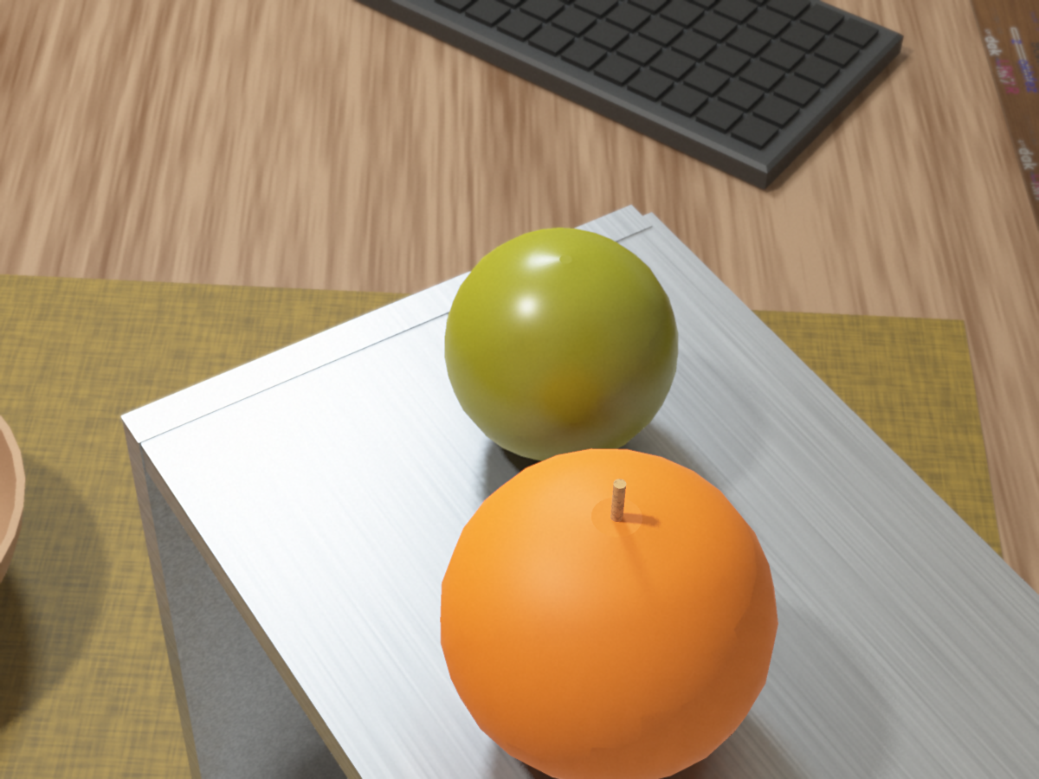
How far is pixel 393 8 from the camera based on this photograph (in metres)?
0.942

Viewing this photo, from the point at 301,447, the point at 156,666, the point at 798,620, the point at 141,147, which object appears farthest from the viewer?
the point at 141,147

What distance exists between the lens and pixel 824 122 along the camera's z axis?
889mm

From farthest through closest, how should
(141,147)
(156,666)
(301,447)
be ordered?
(141,147) > (156,666) > (301,447)

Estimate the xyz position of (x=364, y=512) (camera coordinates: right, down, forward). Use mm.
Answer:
(-37, 30, 460)

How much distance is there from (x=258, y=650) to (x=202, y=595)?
0.039 meters

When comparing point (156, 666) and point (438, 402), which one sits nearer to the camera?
point (438, 402)

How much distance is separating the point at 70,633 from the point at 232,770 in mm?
123

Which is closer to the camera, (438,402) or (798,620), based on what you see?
(798,620)

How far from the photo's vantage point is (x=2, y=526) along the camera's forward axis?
0.685 meters

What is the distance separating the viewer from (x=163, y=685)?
67.3 centimetres

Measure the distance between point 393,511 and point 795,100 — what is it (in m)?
0.481

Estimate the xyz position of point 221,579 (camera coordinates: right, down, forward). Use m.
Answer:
(-0.071, 0.045, 0.454)

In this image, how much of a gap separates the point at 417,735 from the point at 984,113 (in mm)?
586

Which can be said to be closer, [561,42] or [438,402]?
[438,402]

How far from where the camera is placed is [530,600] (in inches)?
14.57

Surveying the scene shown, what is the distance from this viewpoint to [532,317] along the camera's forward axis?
0.433 metres

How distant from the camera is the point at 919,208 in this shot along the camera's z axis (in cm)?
85.9

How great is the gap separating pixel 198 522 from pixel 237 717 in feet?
0.451

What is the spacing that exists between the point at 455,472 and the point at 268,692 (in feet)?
0.468

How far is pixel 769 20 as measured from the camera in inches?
36.47

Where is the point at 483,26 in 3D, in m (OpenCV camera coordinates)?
(-0.017, -0.176, 0.923)

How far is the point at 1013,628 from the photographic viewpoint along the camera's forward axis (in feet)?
1.445
